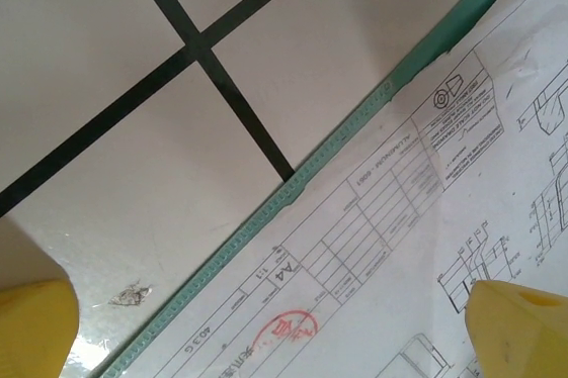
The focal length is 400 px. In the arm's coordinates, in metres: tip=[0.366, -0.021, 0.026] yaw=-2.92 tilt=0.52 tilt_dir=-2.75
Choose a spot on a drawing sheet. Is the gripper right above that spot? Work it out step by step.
Drawing sheet: at (458, 189)
Going straight down, the gripper lands at: (235, 257)
Gap right in the picture ≈ 0.086 m
Gap up in the picture ≈ 0.002 m
Picture right, in the arm's axes = (cos(yaw), sin(yaw)) = (cos(-2.92), sin(-2.92)) = (-0.976, -0.220)
Picture up, in the arm's axes = (-sin(yaw), cos(yaw)) = (0.220, -0.976)
Move = gap right × picture right + gap up × picture up = 0.086 × (-0.976, -0.220) + 0.002 × (0.220, -0.976) = (-0.083, -0.021) m
Goal = tip + move = (0.366, -0.021) + (-0.083, -0.021) = (0.283, -0.042) m
Distance to move = √((-0.083)² + (-0.021)²) = 0.086 m
Lined up (within 0.02 m)? 0.086 ≥ 0.02, so no
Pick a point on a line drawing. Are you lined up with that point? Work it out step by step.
Line drawing: at (419, 366)
Going straight down, the gripper lands at: (235, 257)
Gap right in the picture ≈ 0.083 m
Gap up in the picture ≈ -0.083 m
Picture right, in the arm's axes = (cos(yaw), sin(yaw)) = (cos(-2.92), sin(-2.92)) = (-0.976, -0.220)
Picture up, in the arm's axes = (-sin(yaw), cos(yaw)) = (0.220, -0.976)
Move = gap right × picture right + gap up × picture up = 0.083 × (-0.976, -0.220) + (-0.083) × (0.220, -0.976) = (-0.099, 0.063) m
Goal = tip + move = (0.366, -0.021) + (-0.099, 0.063) = (0.267, 0.042) m
Distance to move = √((-0.099)² + 0.063²) = 0.117 m
Lined up (within 0.02 m)? 0.117 ≥ 0.02, so no
